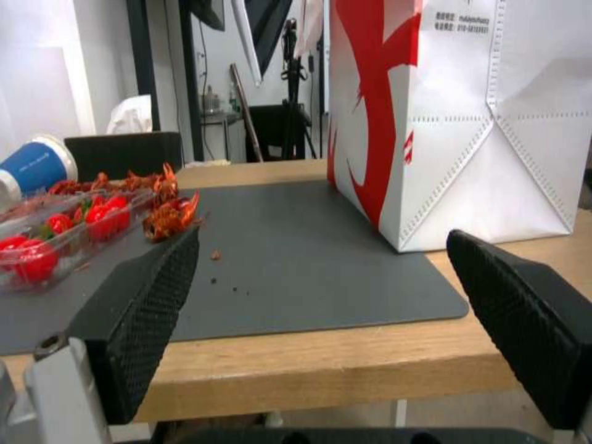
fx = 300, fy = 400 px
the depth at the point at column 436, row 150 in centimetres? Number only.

27.5

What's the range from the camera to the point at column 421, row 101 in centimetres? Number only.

26.5

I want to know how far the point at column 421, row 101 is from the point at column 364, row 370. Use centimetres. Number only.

18.6

